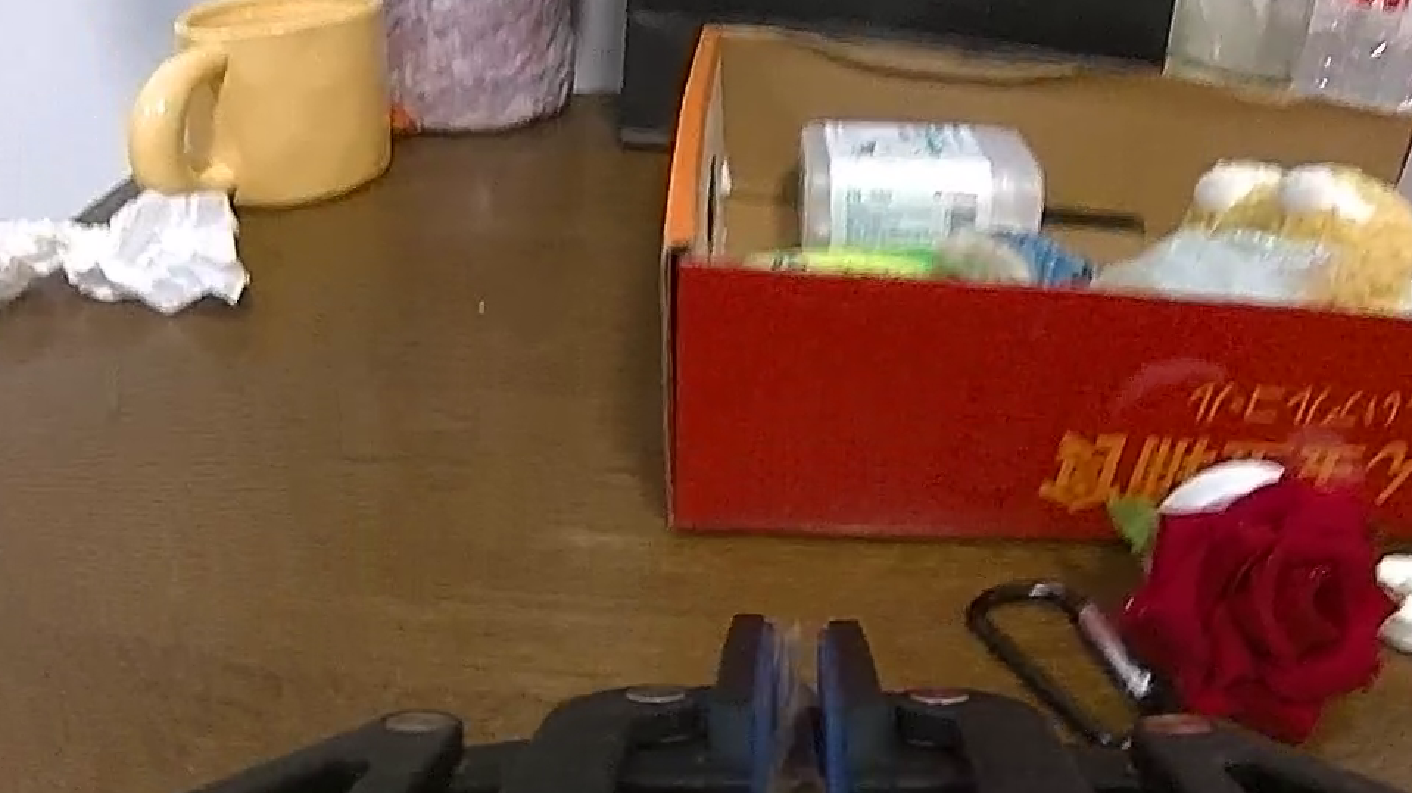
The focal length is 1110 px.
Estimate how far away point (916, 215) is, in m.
0.37
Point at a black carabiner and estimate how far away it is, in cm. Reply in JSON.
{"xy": [1046, 652], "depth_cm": 23.1}
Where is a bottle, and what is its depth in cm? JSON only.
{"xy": [925, 174], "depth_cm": 37.1}
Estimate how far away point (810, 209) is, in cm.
37.5
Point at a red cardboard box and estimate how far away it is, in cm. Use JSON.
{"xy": [1187, 403], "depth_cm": 24.1}
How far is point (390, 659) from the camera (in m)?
0.21
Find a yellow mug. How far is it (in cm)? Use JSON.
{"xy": [280, 91], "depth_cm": 39.5}
